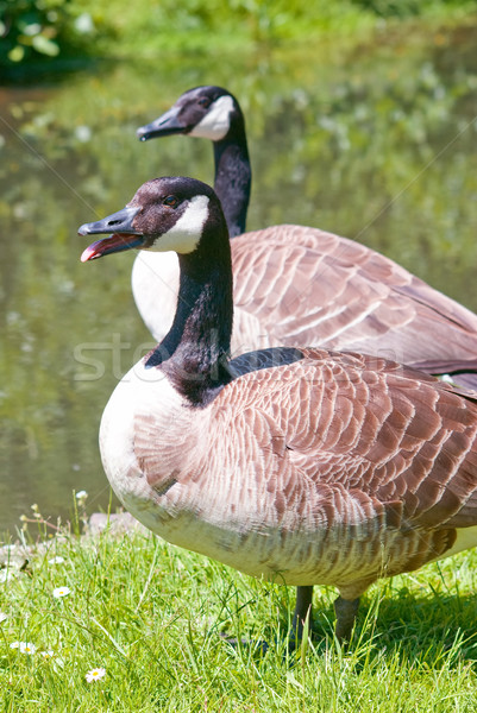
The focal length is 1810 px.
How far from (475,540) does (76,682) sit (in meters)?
1.63

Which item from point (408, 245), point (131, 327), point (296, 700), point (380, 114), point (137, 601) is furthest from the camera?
point (380, 114)

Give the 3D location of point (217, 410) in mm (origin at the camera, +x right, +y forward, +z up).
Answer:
(-76, 6402, -192)

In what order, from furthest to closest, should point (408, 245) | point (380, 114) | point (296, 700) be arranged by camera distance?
1. point (380, 114)
2. point (408, 245)
3. point (296, 700)

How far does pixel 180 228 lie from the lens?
6410 millimetres

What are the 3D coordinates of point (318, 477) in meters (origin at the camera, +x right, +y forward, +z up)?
(0.27, 6.04, -0.40)

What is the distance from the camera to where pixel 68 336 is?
524 inches

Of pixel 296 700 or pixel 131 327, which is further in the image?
pixel 131 327

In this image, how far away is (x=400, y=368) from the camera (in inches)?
273

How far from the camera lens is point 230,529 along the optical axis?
6066mm

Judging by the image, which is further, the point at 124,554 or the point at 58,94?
the point at 58,94

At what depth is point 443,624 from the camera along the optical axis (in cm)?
686

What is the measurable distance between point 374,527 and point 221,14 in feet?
94.5

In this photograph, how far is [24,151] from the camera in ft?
73.4

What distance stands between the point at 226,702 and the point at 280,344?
3727 millimetres

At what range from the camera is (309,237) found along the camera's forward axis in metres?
10.4

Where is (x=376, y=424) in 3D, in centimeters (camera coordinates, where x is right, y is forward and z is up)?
(48, 624, -24)

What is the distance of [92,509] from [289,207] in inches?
362

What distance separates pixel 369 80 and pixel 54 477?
20.2 m

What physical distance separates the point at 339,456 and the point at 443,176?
14595 mm

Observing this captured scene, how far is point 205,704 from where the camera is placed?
5.72 m

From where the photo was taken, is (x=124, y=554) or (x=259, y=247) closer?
(x=124, y=554)

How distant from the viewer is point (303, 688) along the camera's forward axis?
5754 mm
